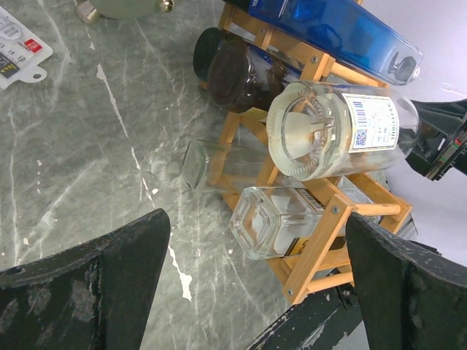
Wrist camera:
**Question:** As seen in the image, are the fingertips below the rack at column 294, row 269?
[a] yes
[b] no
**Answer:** b

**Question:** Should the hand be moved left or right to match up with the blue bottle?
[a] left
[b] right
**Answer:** b

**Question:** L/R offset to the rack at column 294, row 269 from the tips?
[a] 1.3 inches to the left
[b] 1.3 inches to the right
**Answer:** b

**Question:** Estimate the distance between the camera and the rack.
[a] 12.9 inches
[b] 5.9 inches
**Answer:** a

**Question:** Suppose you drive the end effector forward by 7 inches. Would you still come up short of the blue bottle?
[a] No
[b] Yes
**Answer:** b

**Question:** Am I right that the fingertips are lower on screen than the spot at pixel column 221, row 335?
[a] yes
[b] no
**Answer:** b

